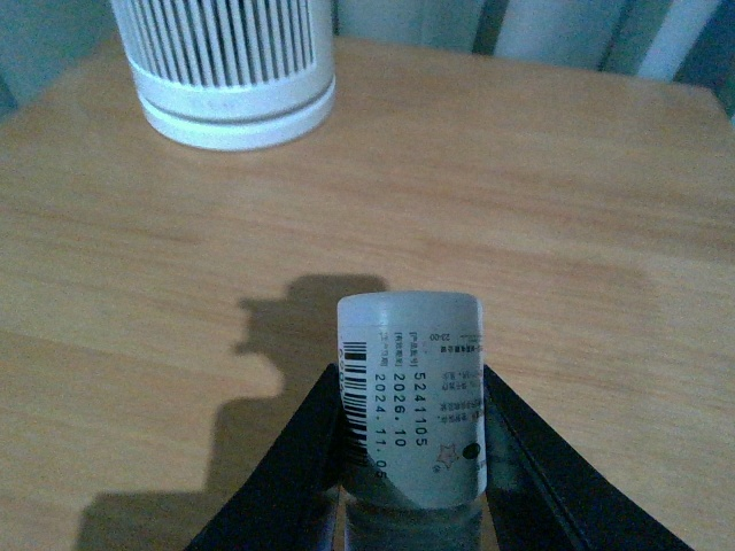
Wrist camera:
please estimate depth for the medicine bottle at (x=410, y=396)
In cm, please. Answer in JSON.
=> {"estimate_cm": 8.0}
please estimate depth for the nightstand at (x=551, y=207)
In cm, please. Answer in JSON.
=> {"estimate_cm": 24.3}
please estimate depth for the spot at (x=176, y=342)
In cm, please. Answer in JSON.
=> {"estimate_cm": 17.8}
